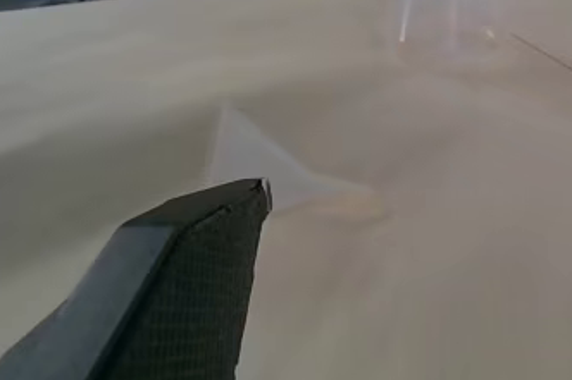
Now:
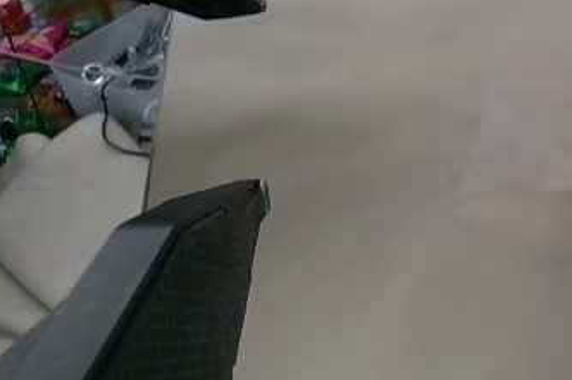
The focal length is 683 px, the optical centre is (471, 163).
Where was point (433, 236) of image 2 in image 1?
hidden
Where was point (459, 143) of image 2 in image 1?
hidden
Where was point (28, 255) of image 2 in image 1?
out of view
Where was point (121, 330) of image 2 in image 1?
on the gripper
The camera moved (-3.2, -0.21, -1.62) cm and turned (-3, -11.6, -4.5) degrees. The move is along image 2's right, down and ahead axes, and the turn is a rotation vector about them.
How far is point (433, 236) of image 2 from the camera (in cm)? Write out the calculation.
In image 1: hidden, so can't triangulate
Depth by eye ≈ 28.9 cm
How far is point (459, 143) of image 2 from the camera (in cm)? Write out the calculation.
In image 1: hidden, so can't triangulate
Depth by eye ≈ 34.4 cm
